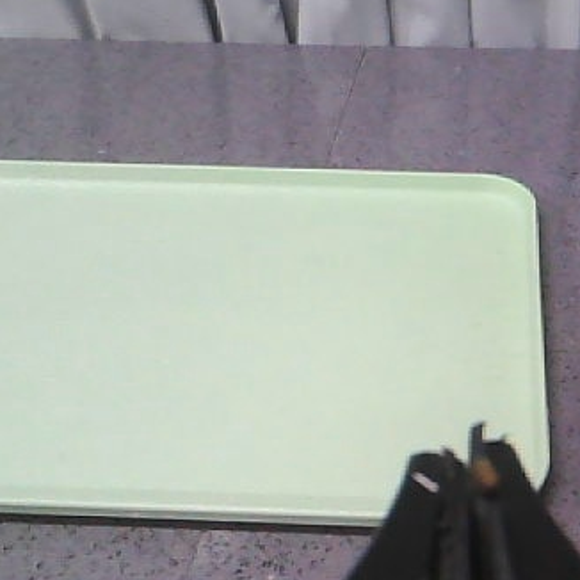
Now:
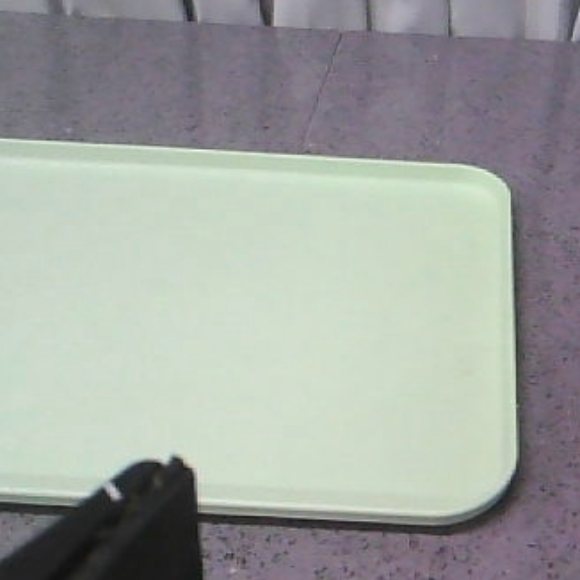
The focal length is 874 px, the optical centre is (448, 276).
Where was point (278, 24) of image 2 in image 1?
[302, 42]
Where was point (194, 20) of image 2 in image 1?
[221, 41]
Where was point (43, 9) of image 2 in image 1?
[74, 35]
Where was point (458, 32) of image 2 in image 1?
[479, 44]
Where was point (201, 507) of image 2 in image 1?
[238, 516]
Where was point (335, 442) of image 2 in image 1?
[368, 449]
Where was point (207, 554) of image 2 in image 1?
[245, 562]
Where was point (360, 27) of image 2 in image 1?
[383, 42]
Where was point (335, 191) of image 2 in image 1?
[362, 203]
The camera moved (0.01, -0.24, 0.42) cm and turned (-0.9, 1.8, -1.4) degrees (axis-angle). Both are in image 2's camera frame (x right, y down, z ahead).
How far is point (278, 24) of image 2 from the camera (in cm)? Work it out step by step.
Same point in image 1: (302, 42)
Lens distortion: small
Without the rotation = (302, 42) rotated by (0.9, -1.8, 1.4) degrees = (279, 22)
Shift in y = 22 - 24 = -2 px, too small to triangulate
Depth ≈ 73.9 cm
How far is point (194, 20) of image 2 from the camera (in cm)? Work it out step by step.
Same point in image 1: (221, 41)
Lens distortion: small
Without the rotation = (221, 41) rotated by (0.9, -1.8, 1.4) degrees = (196, 18)
Shift in x = 196 - 194 = 2 px, too small to triangulate
Depth ≈ 73.7 cm
